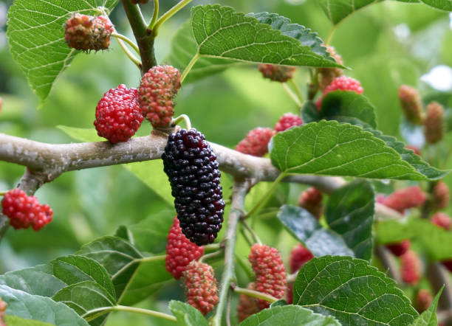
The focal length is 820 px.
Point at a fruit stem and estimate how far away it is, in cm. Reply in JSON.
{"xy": [129, 310], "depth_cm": 19.4}
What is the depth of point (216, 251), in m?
0.209
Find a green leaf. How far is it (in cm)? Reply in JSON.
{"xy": [343, 154], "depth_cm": 20.6}
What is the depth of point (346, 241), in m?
0.233
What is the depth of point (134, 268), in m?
0.226
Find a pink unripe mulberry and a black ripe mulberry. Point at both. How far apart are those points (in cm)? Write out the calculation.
Pink unripe mulberry: pixel (268, 272), depth ≈ 20.6 cm
Black ripe mulberry: pixel (194, 185), depth ≈ 18.7 cm
Gap in the image plane ≈ 2.9 cm
Depth gap = 20.6 - 18.7 = 1.9 cm
Total distance = sqrt(gap in the image plane^2 + depth gap^2) = sqrt(2.9^2 + 1.9^2) = 3.5 cm
